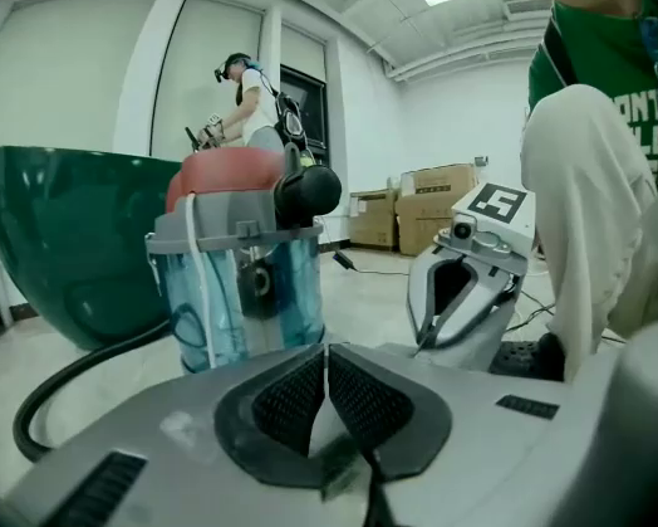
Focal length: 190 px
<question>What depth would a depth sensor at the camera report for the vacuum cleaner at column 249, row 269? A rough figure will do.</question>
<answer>22cm</answer>
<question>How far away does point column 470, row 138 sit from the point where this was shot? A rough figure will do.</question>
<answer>193cm</answer>
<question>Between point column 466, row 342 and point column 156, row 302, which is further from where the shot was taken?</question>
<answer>point column 156, row 302</answer>
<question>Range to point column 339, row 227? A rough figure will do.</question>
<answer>184cm</answer>
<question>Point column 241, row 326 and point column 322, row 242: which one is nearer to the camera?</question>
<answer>point column 241, row 326</answer>
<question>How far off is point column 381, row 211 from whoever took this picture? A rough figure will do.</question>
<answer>154cm</answer>
